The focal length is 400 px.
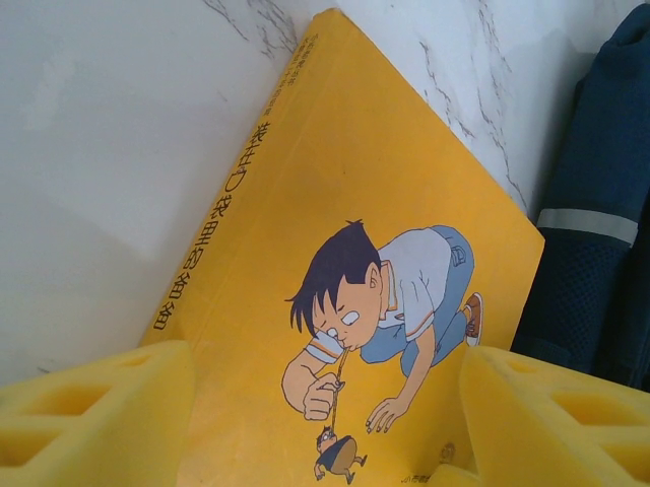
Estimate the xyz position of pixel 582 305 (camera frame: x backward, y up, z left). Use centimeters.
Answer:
(-19.0, -3.1, -12.6)

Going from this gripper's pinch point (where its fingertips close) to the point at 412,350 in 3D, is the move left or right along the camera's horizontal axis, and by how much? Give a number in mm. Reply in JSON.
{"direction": "right", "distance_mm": 31}

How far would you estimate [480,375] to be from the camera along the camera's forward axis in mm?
84

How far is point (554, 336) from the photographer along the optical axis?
0.190 metres

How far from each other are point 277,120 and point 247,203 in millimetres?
23

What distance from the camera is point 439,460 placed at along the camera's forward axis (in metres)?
0.157

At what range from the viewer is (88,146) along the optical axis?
0.084 metres

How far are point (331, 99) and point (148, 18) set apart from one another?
0.155 feet

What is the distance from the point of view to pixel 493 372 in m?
0.078

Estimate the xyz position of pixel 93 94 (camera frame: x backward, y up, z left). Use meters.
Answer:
(-0.083, 0.031, 0.049)

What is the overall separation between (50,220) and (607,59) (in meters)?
0.247

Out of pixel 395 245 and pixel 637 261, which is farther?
pixel 637 261

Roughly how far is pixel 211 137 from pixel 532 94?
177 millimetres

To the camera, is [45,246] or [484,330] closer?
[45,246]

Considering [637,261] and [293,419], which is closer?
[293,419]

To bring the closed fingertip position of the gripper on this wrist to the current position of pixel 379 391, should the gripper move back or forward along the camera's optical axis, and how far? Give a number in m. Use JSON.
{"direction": "forward", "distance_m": 0.036}

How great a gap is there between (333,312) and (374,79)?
69 mm

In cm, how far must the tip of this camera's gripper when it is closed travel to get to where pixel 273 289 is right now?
2.4

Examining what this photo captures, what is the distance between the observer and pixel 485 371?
0.267 feet

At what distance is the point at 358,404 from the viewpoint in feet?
0.413

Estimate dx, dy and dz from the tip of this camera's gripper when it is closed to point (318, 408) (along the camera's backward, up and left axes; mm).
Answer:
(-21, -19, 2)

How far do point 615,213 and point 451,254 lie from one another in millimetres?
100

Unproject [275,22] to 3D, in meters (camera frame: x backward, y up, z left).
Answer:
(-0.107, 0.060, 0.013)

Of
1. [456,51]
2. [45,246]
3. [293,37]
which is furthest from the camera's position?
[456,51]

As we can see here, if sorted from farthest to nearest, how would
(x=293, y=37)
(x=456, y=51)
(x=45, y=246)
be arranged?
(x=456, y=51) > (x=293, y=37) > (x=45, y=246)

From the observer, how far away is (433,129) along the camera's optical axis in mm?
132

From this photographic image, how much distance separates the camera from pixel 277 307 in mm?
105
